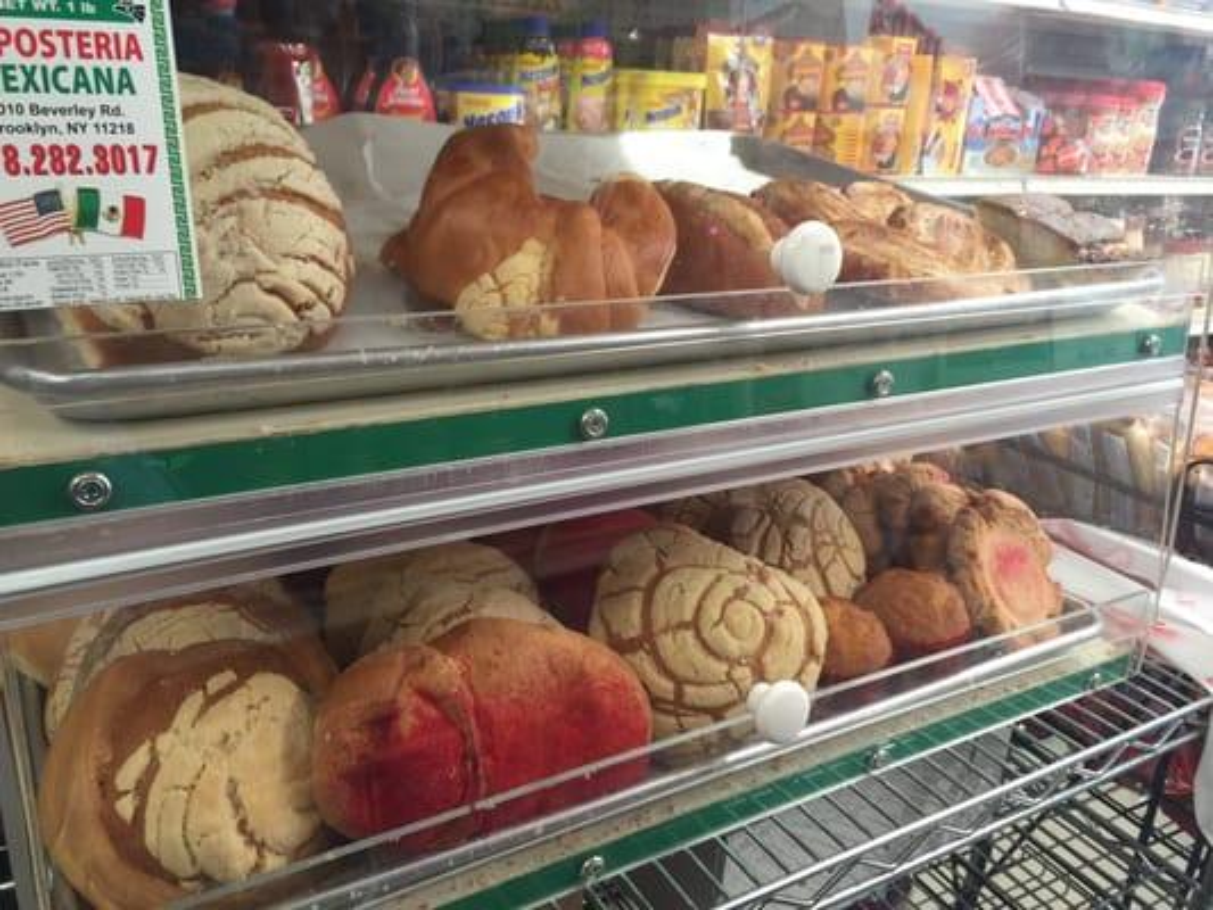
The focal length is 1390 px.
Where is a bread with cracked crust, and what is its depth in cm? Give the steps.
Position in the image: (242, 244)
Opposite edges: (199, 353), (285, 121)
Span in the image = √((285 − 199)² + (353 − 121)²) = 247 px
Actual span ≈ 9.7 cm
Distance from the camera = focal length × actual span / span in the image = 1390 × 9.7 / 247 = 54.6 cm
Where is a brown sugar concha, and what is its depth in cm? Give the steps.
Position in the image: (704, 624)
Opposite edges: (599, 588), (820, 667)
Span in the image = √((820 − 599)² + (667 − 588)²) = 235 px
Actual span ≈ 11.3 cm
Distance from the camera = focal length × actual span / span in the image = 1390 × 11.3 / 235 = 66.8 cm
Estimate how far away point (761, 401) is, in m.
0.62
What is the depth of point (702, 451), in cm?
61.4
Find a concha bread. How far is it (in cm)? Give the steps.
Position in the image: (183, 635)
Opposite edges: (64, 656), (310, 622)
Span in the image = √((310 − 64)² + (656 − 622)²) = 248 px
Actual span ≈ 10.6 cm
Distance from the camera = focal length × actual span / span in the image = 1390 × 10.6 / 248 = 59.4 cm
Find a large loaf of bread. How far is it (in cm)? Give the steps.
Position in the image: (474, 729)
Opposite edges: (315, 763), (642, 692)
Span in the image = √((642 − 315)² + (763 − 692)²) = 335 px
Actual span ≈ 14.2 cm
Distance from the camera = focal length × actual span / span in the image = 1390 × 14.2 / 335 = 58.9 cm
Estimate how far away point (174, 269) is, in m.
0.50
